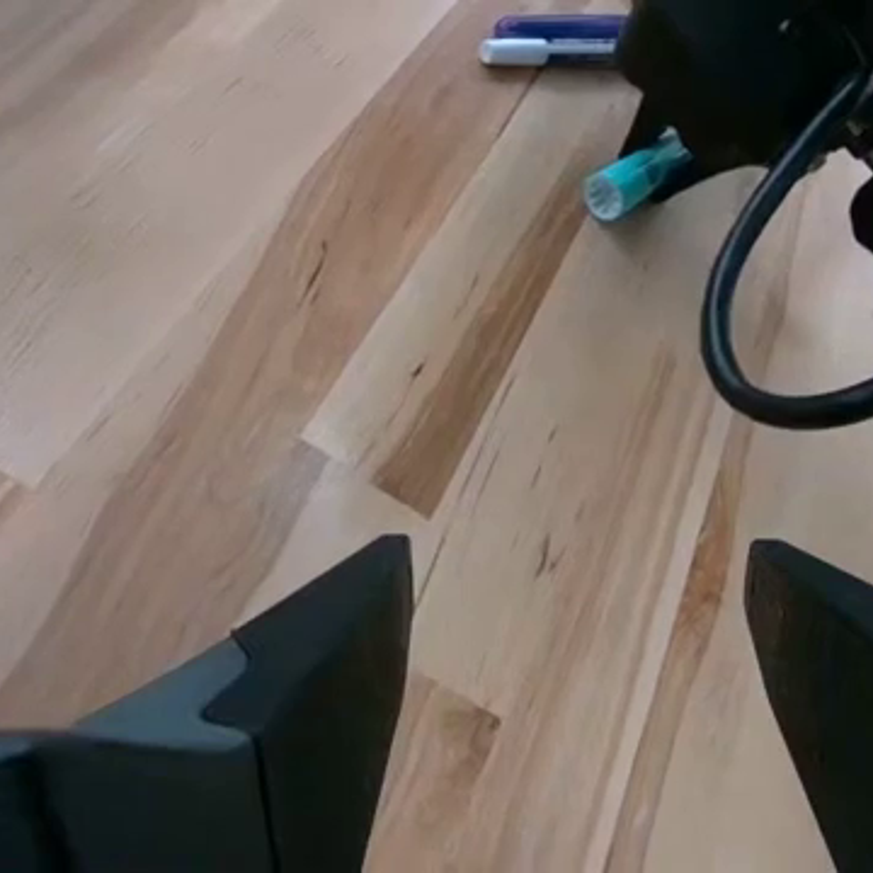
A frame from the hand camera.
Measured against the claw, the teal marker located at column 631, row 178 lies right.
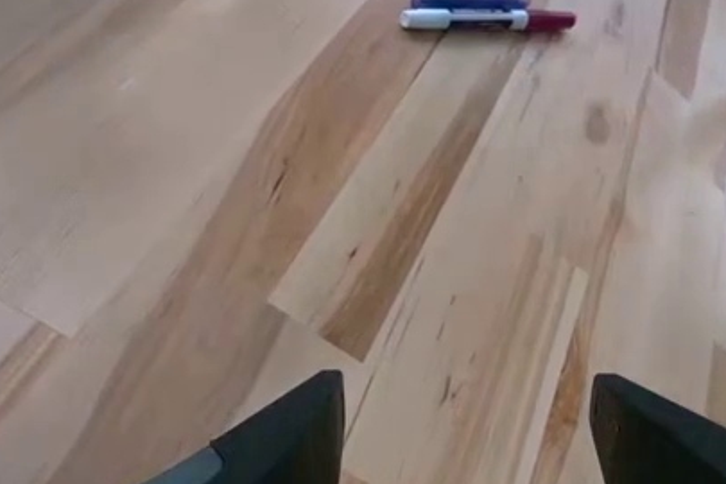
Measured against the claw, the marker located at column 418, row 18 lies left.
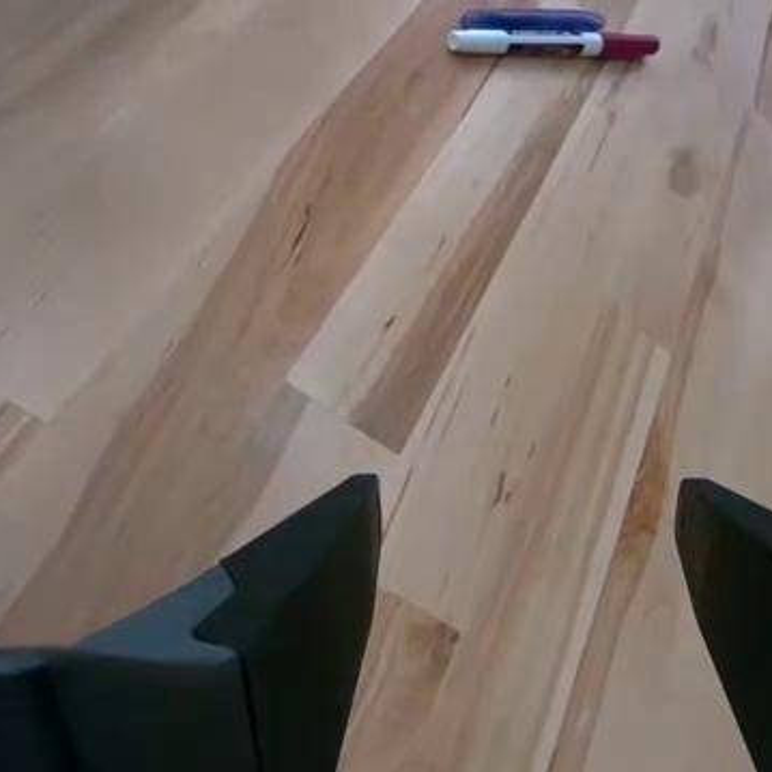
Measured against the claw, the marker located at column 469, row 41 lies left.
